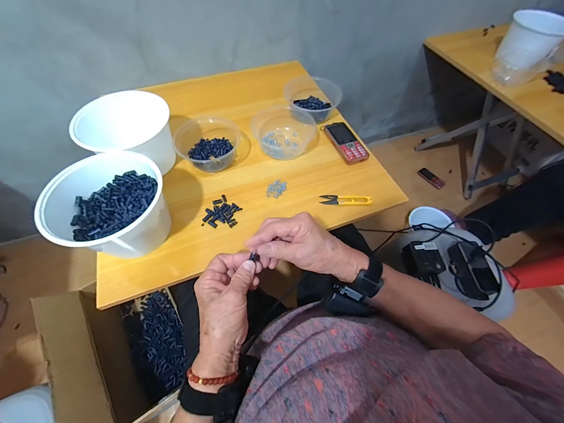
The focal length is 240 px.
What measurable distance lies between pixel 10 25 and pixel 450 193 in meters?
1.619

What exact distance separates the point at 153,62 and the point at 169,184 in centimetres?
40.8

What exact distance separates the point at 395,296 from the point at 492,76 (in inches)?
36.16

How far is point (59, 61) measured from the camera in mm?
595

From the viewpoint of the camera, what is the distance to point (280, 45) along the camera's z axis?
75.0 centimetres

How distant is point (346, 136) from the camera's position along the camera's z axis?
1.924ft

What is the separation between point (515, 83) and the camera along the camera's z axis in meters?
0.790

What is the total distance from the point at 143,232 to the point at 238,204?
0.176 m

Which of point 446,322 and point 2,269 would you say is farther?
point 2,269

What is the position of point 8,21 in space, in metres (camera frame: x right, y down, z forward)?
(-0.580, -0.403, 0.512)

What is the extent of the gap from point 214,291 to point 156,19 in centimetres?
67.4

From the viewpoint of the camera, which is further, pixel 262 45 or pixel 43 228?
pixel 262 45

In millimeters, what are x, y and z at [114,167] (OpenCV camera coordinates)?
(-294, -77, 423)

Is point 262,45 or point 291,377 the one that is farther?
point 262,45

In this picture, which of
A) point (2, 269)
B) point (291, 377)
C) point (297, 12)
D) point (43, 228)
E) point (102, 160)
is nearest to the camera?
point (291, 377)

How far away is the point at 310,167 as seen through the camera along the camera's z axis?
0.553 m

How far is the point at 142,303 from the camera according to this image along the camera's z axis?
84.9 centimetres

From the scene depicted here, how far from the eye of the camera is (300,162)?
55.9 centimetres

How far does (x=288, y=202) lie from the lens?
494 millimetres

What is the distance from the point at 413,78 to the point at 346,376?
4.010 feet

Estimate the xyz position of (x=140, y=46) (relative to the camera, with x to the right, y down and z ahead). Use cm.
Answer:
(-36.6, -42.7, 62.3)

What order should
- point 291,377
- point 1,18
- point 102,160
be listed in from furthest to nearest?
1. point 1,18
2. point 102,160
3. point 291,377

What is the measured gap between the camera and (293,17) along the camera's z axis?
2.298 feet
